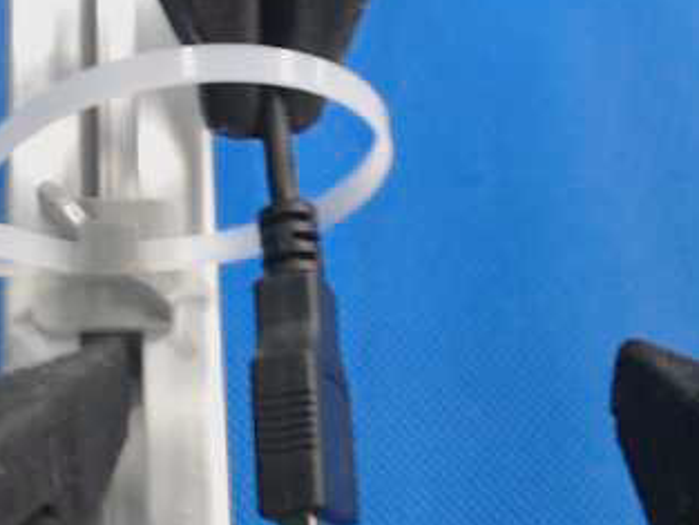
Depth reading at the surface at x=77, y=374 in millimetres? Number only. 135
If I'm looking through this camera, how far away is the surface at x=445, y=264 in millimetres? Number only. 232
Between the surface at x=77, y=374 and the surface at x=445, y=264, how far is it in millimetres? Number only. 106
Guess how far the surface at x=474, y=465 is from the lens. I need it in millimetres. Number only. 214
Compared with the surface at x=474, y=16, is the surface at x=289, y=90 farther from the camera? no
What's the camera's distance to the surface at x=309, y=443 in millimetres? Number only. 141
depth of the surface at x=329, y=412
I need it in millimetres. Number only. 147
